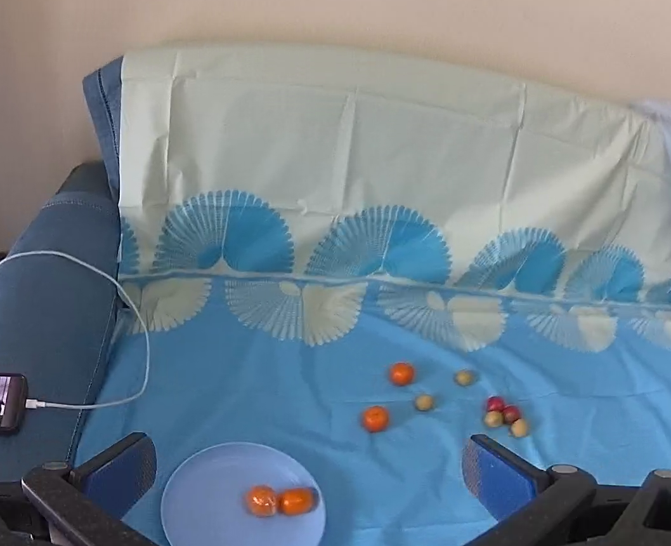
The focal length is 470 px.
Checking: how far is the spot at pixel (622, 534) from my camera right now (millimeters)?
Around 60 mm
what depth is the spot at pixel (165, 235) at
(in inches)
Around 31.8 in
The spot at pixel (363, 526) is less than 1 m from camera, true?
Yep
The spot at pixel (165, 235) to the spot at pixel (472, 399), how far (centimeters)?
Around 60.2 cm
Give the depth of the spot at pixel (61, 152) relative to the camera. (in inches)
Around 36.0 in
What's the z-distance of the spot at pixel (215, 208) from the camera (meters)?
Around 0.819 m
